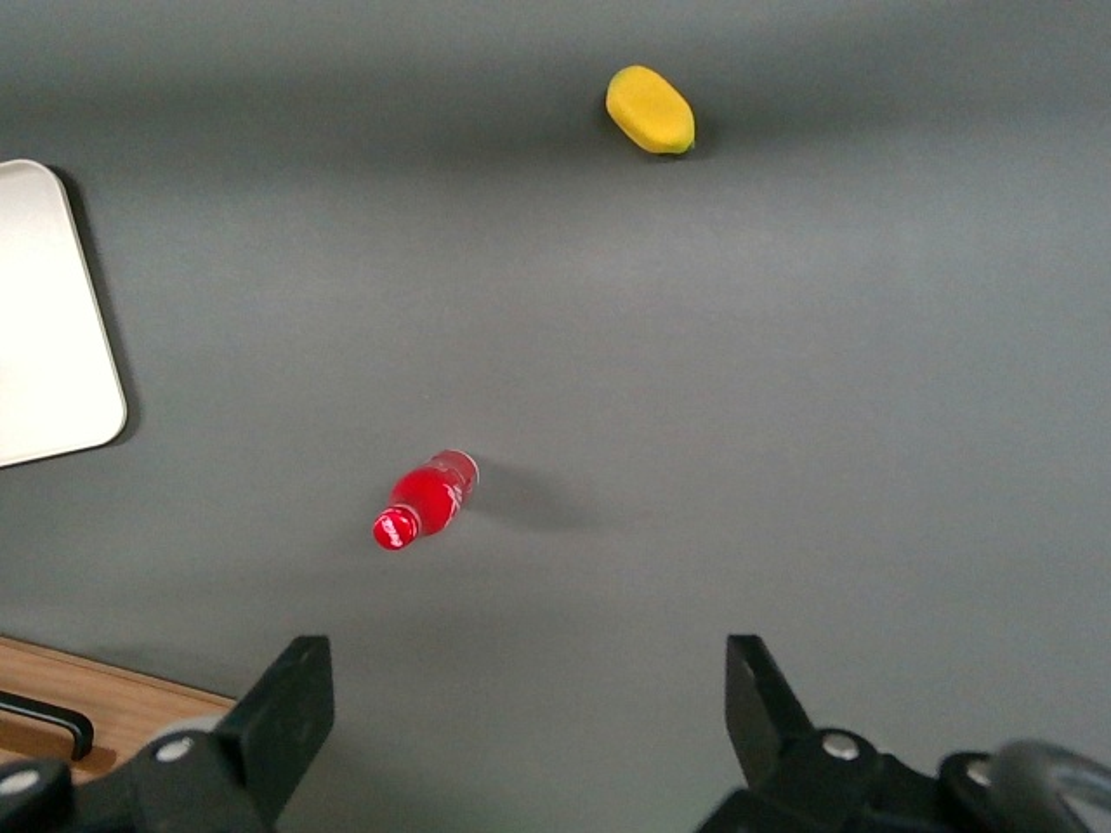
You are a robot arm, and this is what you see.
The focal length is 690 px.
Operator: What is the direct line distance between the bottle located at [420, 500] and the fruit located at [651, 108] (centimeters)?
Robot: About 34.3 centimeters, straight-line.
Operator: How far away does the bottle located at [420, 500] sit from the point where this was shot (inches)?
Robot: I'd say 19.3 inches.
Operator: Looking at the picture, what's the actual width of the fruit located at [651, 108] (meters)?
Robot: It's about 0.050 meters across.
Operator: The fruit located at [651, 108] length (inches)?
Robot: That's around 3.3 inches.
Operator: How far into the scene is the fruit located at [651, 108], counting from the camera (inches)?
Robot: About 20.8 inches.
